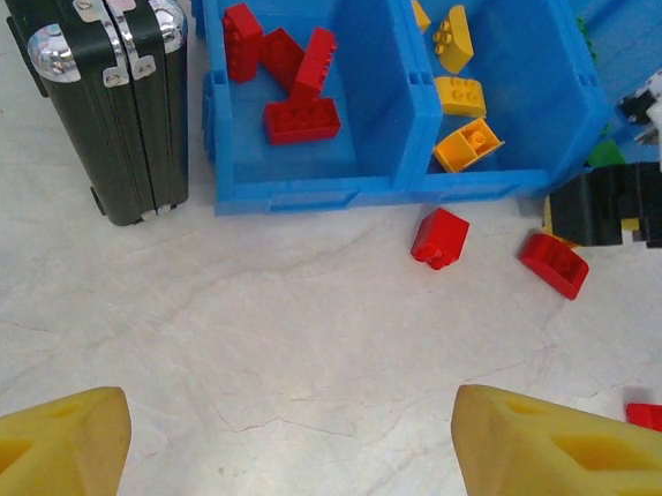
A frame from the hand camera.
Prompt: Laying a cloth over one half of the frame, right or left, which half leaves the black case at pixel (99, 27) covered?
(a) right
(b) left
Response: (b)

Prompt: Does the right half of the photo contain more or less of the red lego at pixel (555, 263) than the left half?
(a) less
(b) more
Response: (b)

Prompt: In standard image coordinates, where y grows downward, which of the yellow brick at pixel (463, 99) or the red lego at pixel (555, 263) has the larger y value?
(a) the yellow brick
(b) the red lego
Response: (b)

